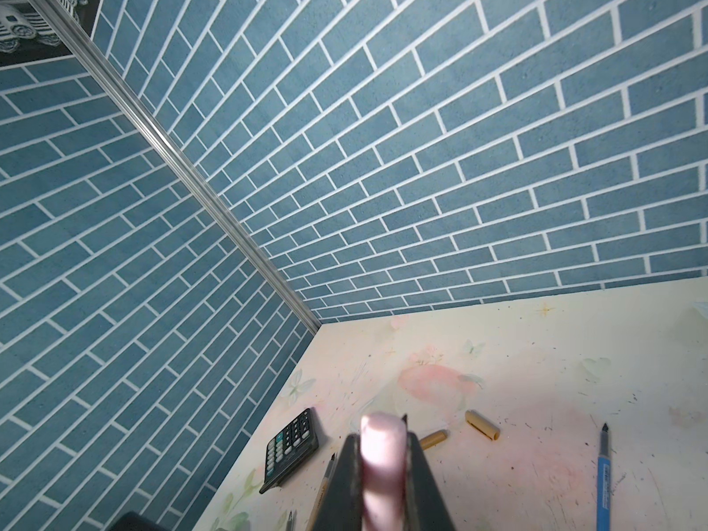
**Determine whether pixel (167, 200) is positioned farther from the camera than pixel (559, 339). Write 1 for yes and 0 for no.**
1

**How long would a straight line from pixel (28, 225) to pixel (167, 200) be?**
23.7 centimetres

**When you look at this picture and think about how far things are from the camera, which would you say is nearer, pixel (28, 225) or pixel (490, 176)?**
pixel (490, 176)

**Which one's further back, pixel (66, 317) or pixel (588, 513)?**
pixel (66, 317)

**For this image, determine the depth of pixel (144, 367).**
67.8 centimetres

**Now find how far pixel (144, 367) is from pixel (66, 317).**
16.1 centimetres

